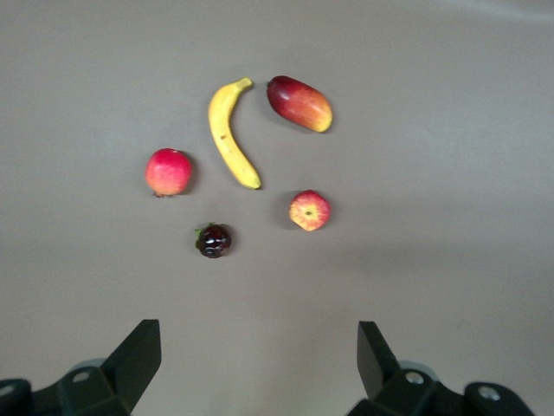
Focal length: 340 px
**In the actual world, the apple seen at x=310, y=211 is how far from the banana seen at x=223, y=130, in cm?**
20.1cm

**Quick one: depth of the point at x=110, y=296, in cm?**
65.1cm

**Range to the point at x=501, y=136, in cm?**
59.6cm

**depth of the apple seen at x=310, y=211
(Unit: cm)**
55.7cm

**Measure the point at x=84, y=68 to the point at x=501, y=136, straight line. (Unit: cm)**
75.4cm

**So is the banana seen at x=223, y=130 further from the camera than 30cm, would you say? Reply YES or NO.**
YES

